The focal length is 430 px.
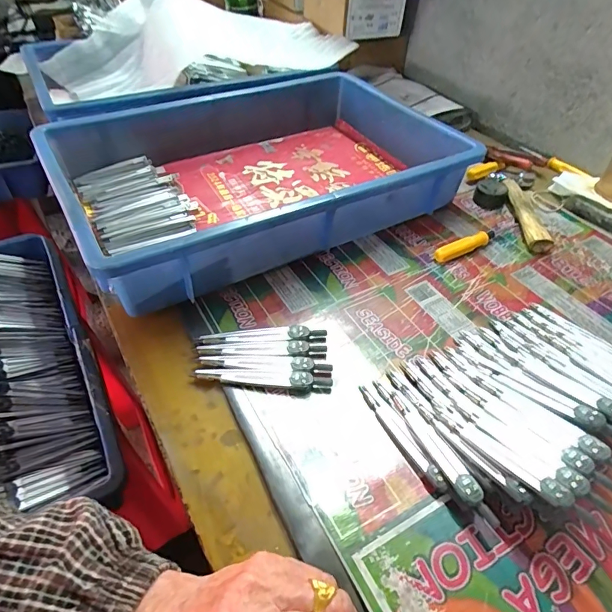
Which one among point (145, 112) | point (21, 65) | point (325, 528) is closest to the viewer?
point (325, 528)

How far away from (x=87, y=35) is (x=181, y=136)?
1.127 ft

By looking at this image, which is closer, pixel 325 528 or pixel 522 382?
pixel 325 528

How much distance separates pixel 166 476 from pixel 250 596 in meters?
0.685

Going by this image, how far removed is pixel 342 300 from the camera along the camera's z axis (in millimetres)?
420

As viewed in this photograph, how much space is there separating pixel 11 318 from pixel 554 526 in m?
0.594

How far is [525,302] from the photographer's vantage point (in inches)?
16.81

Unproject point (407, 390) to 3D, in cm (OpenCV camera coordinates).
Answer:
(8.0, 6.7, 34.1)

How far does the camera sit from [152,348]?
1.221ft

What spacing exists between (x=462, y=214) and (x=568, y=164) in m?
0.201

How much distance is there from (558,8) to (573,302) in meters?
0.397

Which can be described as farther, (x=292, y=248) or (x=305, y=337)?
(x=292, y=248)

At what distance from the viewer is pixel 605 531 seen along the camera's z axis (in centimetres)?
27.9

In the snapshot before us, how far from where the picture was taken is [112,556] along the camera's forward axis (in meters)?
0.242

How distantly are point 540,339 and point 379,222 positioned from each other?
0.660 ft

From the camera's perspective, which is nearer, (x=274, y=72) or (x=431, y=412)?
(x=431, y=412)

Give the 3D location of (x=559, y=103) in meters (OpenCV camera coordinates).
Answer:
(0.343, -0.274, 0.584)

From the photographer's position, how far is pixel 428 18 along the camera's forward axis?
710 millimetres

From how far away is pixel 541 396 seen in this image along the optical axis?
0.315 m

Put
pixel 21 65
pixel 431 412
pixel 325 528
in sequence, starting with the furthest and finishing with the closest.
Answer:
1. pixel 21 65
2. pixel 431 412
3. pixel 325 528

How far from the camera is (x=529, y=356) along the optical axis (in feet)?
1.160

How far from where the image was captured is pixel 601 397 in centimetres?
30.5

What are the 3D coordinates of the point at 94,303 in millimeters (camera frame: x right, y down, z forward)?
(-630, -8, 1288)
